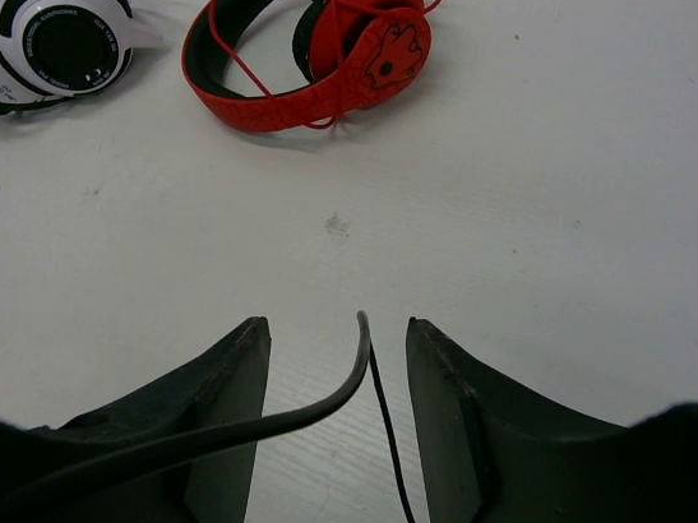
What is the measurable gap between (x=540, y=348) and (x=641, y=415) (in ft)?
0.17

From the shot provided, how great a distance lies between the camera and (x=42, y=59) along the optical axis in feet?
1.22

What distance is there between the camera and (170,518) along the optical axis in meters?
0.07

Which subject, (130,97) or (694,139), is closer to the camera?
(694,139)

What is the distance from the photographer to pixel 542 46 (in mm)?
356

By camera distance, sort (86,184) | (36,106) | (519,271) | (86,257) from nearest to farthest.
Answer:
(519,271)
(86,257)
(86,184)
(36,106)

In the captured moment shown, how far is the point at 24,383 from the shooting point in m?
0.30

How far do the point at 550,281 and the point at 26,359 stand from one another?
32.2 cm

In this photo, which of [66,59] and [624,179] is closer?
[624,179]

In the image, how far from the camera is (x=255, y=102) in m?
0.32

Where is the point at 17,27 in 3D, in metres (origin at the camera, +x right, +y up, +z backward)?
(-0.241, 0.170, -0.353)

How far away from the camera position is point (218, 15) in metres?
0.39

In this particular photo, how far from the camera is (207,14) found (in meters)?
0.38

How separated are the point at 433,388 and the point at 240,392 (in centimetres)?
4.2

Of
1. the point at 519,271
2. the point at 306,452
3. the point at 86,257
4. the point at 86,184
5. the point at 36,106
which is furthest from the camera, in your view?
the point at 36,106

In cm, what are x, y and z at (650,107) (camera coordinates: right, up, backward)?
(18.8, 9.6, -31.5)

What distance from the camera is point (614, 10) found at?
0.36m

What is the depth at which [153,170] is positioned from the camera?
37.1cm

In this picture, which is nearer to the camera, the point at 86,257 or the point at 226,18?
the point at 86,257

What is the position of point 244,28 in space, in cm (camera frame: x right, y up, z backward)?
(-8.7, 19.4, -41.3)

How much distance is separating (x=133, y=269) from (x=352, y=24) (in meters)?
0.21

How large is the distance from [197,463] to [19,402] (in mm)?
286

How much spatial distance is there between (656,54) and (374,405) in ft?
0.96
